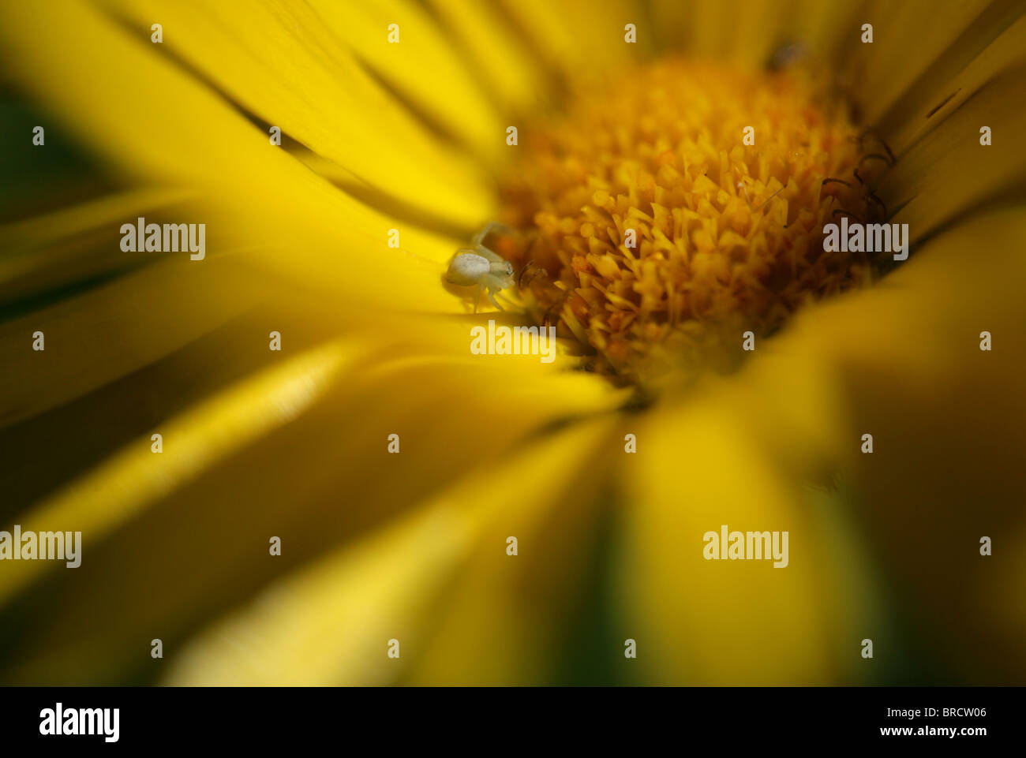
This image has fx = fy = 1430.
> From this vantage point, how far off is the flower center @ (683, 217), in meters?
Depth: 0.078m.
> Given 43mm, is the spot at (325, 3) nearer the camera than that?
No
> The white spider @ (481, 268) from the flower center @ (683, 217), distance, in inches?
Just about 0.5in.
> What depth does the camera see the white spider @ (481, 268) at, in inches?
3.2in from the camera.
